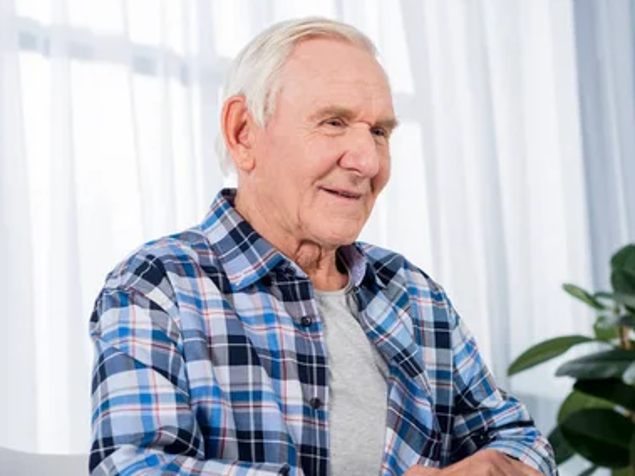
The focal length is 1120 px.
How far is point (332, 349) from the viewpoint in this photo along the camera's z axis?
1534 mm

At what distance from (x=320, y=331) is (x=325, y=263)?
181 mm

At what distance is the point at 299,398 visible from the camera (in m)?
1.42

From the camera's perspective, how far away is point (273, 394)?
1399mm

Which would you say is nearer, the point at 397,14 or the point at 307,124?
the point at 307,124

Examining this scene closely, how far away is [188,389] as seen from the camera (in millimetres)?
1323

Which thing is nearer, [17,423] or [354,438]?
[354,438]

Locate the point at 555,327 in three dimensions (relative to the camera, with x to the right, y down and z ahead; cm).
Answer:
(78, 29, 361)

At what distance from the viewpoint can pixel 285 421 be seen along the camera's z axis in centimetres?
140

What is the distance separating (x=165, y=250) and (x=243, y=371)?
0.19 m

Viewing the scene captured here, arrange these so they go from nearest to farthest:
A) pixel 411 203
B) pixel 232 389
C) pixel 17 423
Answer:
1. pixel 232 389
2. pixel 17 423
3. pixel 411 203

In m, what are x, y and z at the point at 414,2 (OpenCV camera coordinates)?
(0.29, -0.71, 3.39)

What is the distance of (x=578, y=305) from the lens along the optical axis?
3675 millimetres

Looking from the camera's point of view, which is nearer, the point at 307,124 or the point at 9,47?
the point at 307,124

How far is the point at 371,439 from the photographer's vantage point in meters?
1.48

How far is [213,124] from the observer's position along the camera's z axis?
9.45 feet

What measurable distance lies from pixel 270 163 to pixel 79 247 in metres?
1.12

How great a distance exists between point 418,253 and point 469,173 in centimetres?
36

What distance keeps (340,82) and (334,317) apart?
13.0 inches

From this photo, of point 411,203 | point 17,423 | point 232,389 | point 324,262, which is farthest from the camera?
point 411,203

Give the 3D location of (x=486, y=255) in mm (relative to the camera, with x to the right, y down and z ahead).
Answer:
(529, 55, 3467)

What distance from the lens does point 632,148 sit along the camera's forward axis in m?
3.80

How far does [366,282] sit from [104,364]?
50 cm
